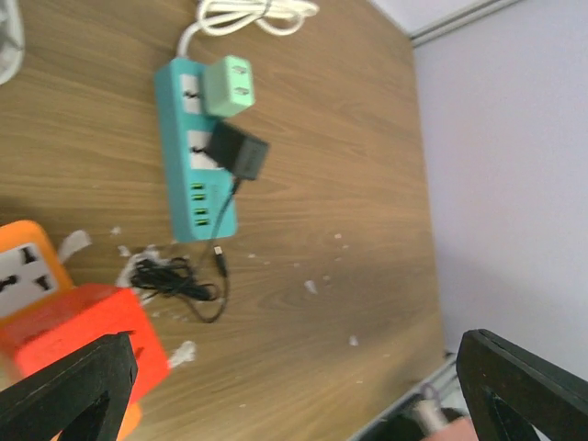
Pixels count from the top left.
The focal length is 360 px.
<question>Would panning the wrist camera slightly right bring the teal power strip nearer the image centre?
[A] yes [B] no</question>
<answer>[B] no</answer>
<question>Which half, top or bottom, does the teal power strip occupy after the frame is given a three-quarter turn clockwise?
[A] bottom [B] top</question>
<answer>[A] bottom</answer>
